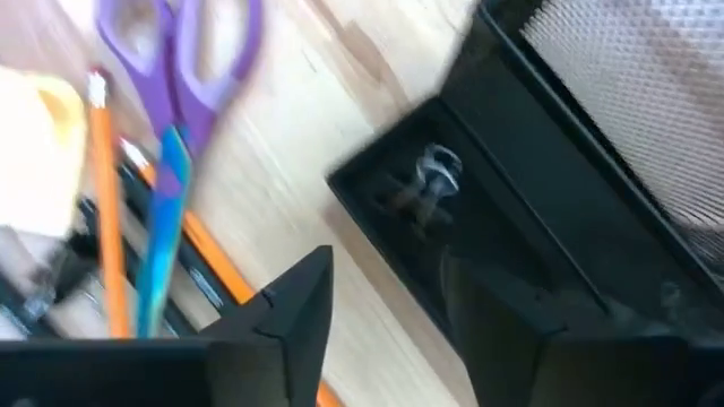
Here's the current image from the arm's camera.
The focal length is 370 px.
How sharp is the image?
Rather blurry and soft
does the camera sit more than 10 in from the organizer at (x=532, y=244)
no
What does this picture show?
A robot gripper is above a light wooden surface with purple-handled scissors, orange pencils, dark pens or pencils, and a black organizer with a mesh part.
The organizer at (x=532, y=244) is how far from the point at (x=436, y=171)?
A string stretched from the point at (x=436, y=171) to the organizer at (x=532, y=244) would measure 2.3 in.
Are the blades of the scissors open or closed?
The blades of the scissors are closed.
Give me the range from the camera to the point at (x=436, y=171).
The point at (x=436, y=171) appears at a camera distance of 6.4 in.
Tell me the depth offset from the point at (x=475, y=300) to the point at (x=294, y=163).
The depth of the point at (x=294, y=163) exceeds that of the point at (x=475, y=300) by 3.6 in.
